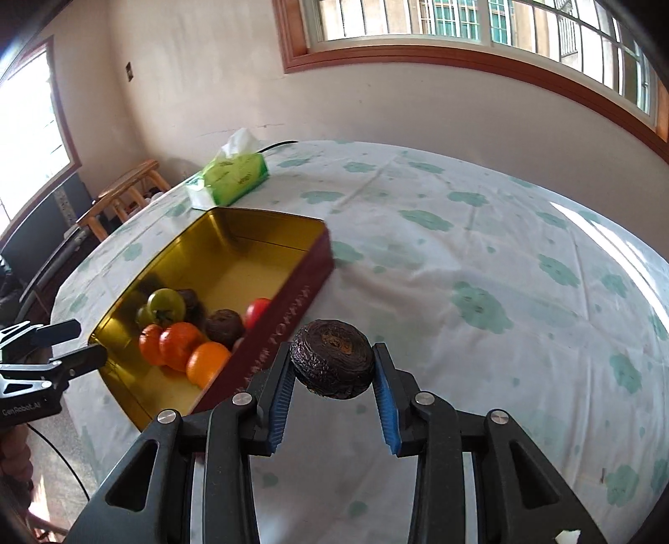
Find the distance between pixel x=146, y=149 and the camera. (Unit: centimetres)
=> 180.8 centimetres.
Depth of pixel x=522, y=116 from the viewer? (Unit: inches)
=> 19.1 inches.
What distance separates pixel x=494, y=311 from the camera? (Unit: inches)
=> 7.9 inches.
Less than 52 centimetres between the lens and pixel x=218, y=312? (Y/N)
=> Y.
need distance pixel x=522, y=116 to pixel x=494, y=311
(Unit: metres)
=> 0.729 metres.
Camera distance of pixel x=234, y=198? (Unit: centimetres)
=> 39.8 centimetres.
